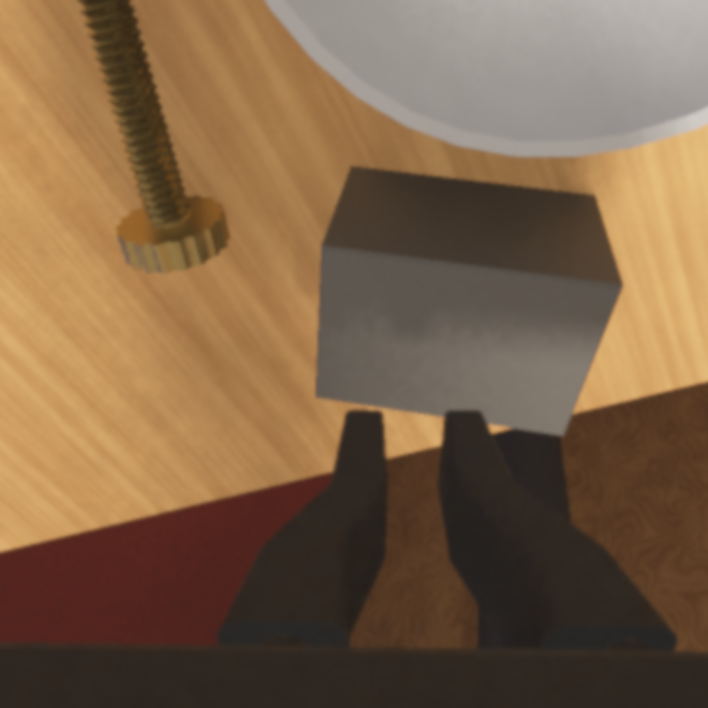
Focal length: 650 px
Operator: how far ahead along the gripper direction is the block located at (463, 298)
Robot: 3.7 centimetres
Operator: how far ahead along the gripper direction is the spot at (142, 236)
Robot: 6.7 centimetres
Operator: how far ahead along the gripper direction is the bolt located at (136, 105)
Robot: 6.9 centimetres
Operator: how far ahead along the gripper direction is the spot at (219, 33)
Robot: 8.2 centimetres
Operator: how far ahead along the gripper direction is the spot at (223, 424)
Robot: 10.4 centimetres
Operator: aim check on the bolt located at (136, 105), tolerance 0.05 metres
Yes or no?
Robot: no
